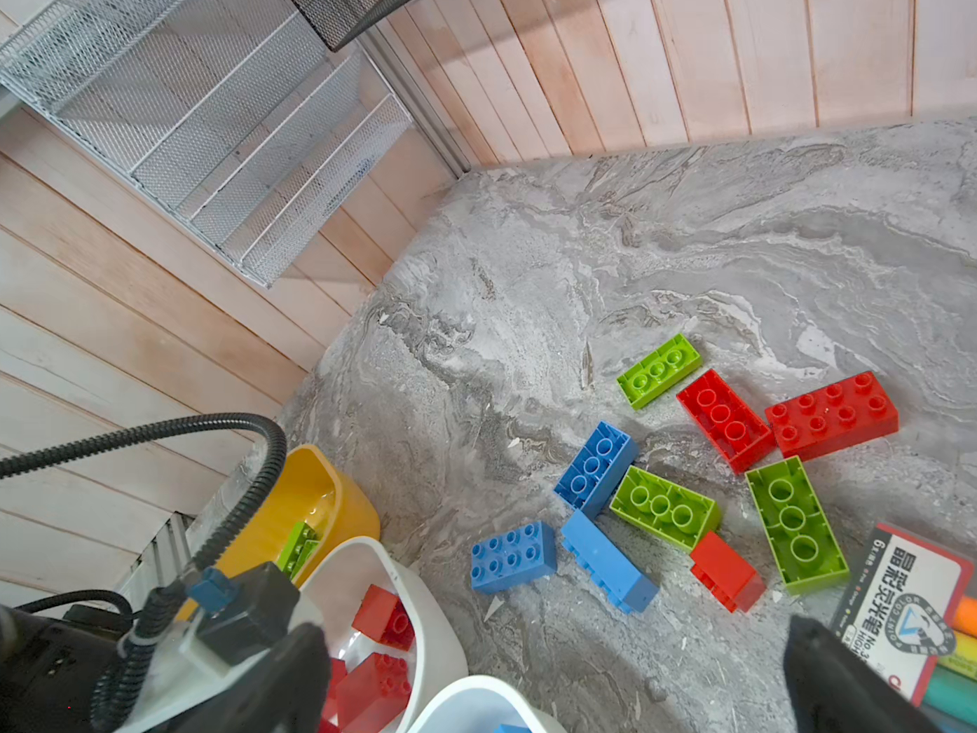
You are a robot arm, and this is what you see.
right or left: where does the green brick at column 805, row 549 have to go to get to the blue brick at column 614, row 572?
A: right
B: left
B
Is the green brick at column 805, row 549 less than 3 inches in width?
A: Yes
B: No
A
